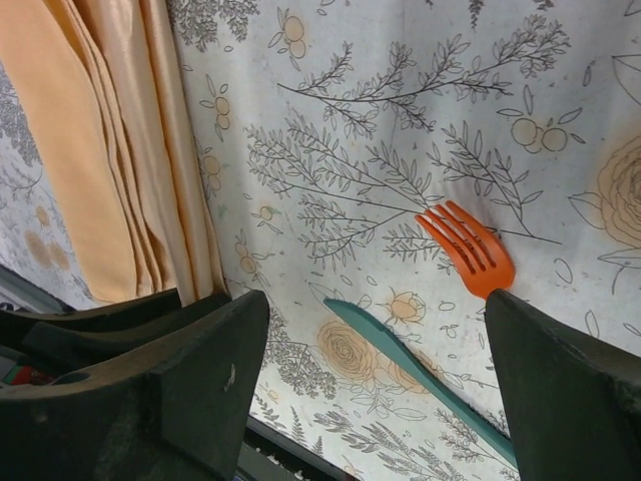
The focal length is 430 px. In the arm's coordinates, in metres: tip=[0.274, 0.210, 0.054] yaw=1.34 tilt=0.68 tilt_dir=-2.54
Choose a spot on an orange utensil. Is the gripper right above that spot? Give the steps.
Orange utensil: at (473, 248)
Spot straight below the gripper: (436, 245)
Offset right in the picture ≈ 0.018 m
Offset up in the picture ≈ 0.004 m
Picture right, in the arm's axes = (cos(yaw), sin(yaw)) = (cos(1.34), sin(1.34)) = (0.229, 0.973)
Picture up, in the arm's axes = (-sin(yaw), cos(yaw)) = (-0.973, 0.229)
Move = offset right × picture right + offset up × picture up = 0.018 × (0.229, 0.973) + 0.004 × (-0.973, 0.229) = (0.000, 0.018) m
Target = tip + move = (0.274, 0.210) + (0.000, 0.018) = (0.274, 0.228) m
Length of the move = √(0.000² + 0.018²) = 0.018 m
Lined up (within 0.02 m)? 0.018 < 0.02, so yes
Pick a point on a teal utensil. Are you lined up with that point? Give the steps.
Teal utensil: at (352, 315)
Spot straight below the gripper: (436, 245)
Offset right in the picture ≈ -0.045 m
Offset up in the picture ≈ -0.050 m
Picture right, in the arm's axes = (cos(yaw), sin(yaw)) = (cos(1.34), sin(1.34)) = (0.229, 0.973)
Picture up, in the arm's axes = (-sin(yaw), cos(yaw)) = (-0.973, 0.229)
Move = offset right × picture right + offset up × picture up = -0.045 × (0.229, 0.973) + (-0.050) × (-0.973, 0.229) = (0.038, -0.055) m
Target = tip + move = (0.274, 0.210) + (0.038, -0.055) = (0.312, 0.155) m
Length of the move = √(0.038² + (-0.055)²) = 0.067 m
Lined up (within 0.02 m)? 0.067 ≥ 0.02, so no
